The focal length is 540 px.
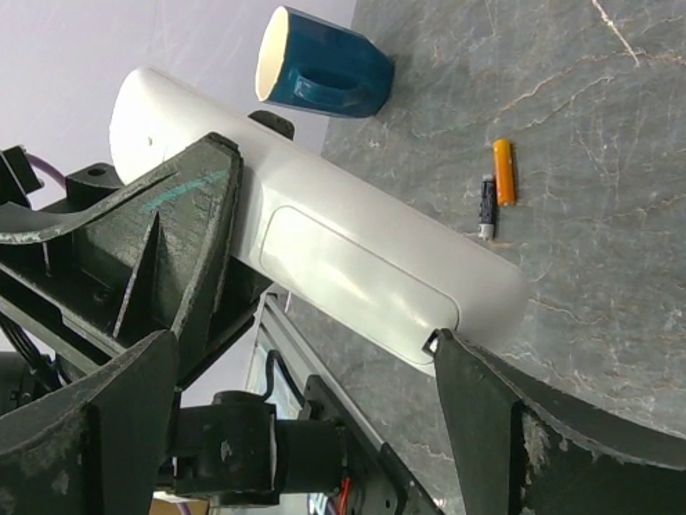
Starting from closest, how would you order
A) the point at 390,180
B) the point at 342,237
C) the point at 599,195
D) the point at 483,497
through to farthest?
the point at 483,497 → the point at 342,237 → the point at 599,195 → the point at 390,180

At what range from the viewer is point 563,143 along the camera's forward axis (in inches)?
12.44

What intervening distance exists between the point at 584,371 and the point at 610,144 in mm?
118

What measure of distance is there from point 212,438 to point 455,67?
1.106ft

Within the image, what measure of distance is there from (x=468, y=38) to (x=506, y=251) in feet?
0.57

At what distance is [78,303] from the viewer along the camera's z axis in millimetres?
185

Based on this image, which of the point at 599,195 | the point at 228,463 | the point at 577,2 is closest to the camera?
the point at 599,195

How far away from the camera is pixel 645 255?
261 mm

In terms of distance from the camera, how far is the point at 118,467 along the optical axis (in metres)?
0.10

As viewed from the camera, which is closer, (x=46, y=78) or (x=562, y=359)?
(x=562, y=359)

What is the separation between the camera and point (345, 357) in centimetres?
52.1

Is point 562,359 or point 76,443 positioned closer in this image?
point 76,443

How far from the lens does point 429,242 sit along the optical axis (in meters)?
0.15

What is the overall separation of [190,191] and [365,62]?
36.9 centimetres

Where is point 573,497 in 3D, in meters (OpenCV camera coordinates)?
(0.032, 0.033, 0.075)

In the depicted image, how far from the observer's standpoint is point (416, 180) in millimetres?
450

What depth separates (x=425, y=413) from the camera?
15.56 inches

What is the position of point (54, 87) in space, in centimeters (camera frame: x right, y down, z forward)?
(-31.6, -18.6, 57.7)

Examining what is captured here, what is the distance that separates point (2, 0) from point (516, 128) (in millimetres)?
527

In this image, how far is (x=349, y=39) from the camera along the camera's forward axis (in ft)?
1.58

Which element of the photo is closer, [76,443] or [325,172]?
[76,443]

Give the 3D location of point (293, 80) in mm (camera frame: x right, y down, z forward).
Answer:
(-41, -145, 449)

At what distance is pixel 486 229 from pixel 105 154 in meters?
0.46
